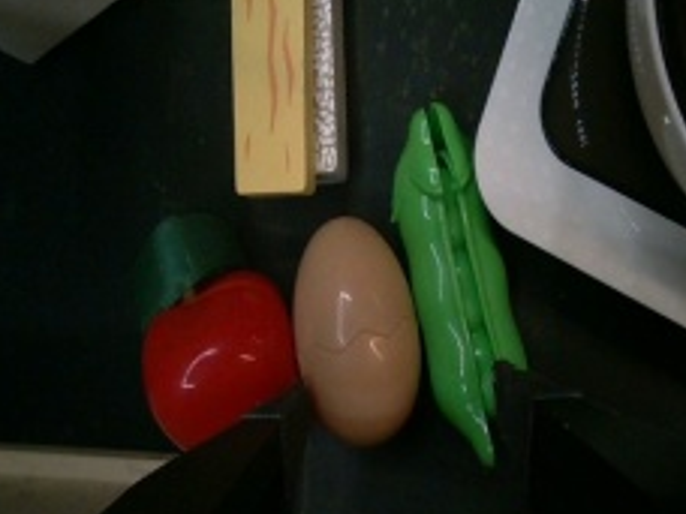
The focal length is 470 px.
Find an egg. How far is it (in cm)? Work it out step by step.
Position in the image: (359, 329)
Edges: (297, 342), (415, 322)
Size in the image = sqrt((415 - 297)**2 + (342 - 322)**2) = 120 px
Physical size ~ 3.9 cm
Distance from the camera = focal length * physical size / size in the image = 470 * 3.9 / 120 = 15.3 cm
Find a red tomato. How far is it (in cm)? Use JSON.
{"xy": [215, 362], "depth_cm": 15.8}
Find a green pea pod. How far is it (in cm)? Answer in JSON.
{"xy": [458, 281], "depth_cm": 16.0}
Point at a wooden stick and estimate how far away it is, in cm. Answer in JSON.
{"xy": [287, 58], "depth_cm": 16.1}
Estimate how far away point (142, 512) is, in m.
0.079
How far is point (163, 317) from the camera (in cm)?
16.9
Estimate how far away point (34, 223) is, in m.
0.220
